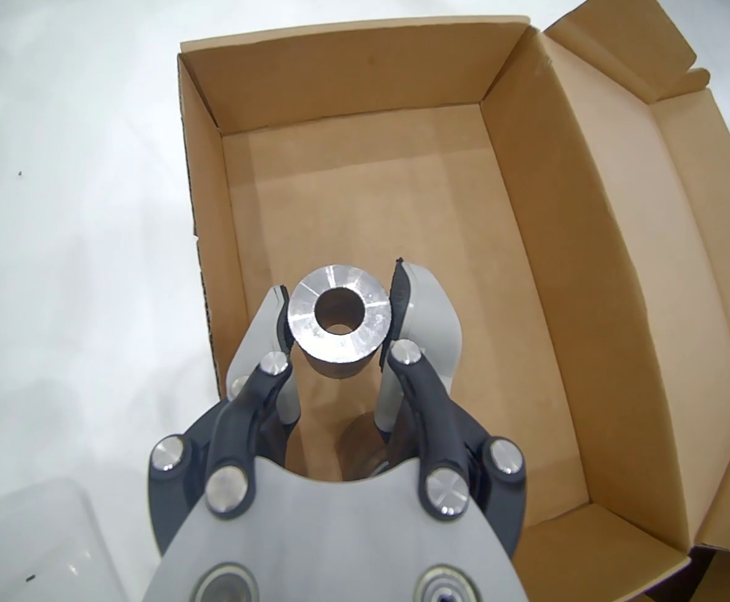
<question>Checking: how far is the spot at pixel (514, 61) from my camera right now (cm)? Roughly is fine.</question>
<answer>18 centimetres</answer>
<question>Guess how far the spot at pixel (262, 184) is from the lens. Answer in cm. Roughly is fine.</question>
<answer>20 centimetres</answer>
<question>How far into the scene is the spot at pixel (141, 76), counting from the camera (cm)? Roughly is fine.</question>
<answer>20 centimetres</answer>
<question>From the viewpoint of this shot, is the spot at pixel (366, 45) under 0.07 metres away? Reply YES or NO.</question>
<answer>NO</answer>
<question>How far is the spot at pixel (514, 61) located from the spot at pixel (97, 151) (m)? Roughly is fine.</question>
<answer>0.30 metres</answer>
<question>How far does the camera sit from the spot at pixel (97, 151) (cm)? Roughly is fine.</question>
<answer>19 centimetres</answer>
